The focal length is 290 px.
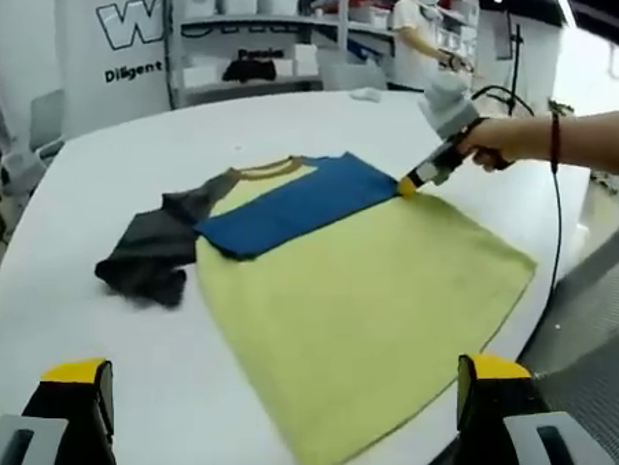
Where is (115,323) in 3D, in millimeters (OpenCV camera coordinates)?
(-179, 86, 219)

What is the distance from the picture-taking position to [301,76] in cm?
229.8

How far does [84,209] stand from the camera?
14.83 inches

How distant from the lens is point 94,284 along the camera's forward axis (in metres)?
0.253

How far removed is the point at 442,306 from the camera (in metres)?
0.258

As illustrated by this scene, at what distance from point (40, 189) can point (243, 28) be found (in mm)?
2645

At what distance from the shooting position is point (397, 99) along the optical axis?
1.267 metres

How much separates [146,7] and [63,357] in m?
2.787

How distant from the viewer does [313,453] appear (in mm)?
151

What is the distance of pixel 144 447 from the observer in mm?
135

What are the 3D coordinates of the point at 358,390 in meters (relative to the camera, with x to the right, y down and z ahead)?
(0.038, 0.116, 0.191)

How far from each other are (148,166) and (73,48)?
2.307 m

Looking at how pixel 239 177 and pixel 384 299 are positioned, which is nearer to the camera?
pixel 384 299

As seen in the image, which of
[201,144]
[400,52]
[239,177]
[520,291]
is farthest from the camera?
[400,52]

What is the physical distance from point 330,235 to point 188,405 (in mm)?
238

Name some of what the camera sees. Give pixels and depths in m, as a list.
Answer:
- yellow-green template sheet (378, 294): 0.271 m
- wide white desk (117, 163): 0.531 m
- garment (295, 199): 0.400 m

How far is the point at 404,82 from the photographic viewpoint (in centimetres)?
161.2

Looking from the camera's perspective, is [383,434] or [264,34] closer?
[383,434]
